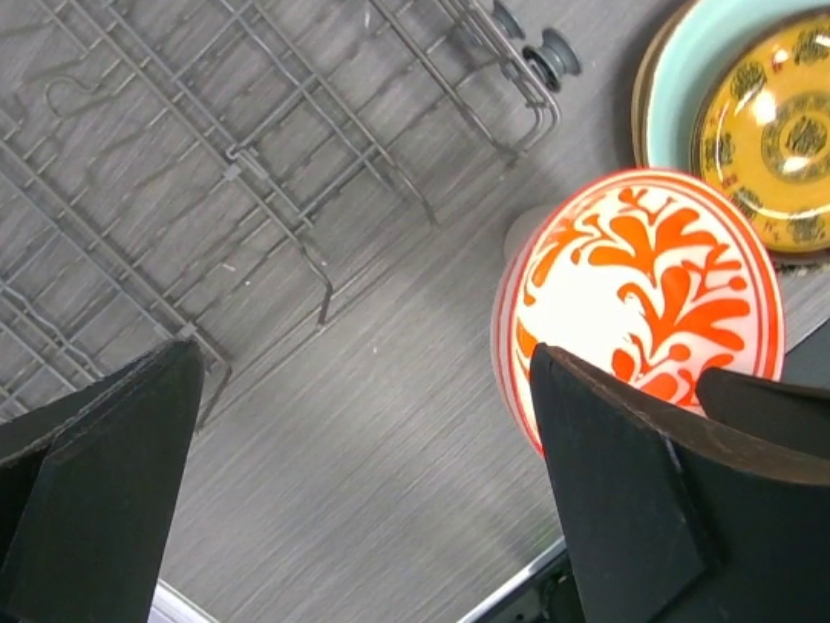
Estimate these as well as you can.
Which way should the gripper move sideways to get away from the bowl located at <647, 274>, left or right? Answer: left
Considering the location of the small yellow patterned plate located at <780, 140>, what displacement along the camera's left/right, up/down and forward/back would the bowl located at <647, 274> need to reach it? Answer: 0.144 m to the right / 0.084 m up / 0.134 m forward
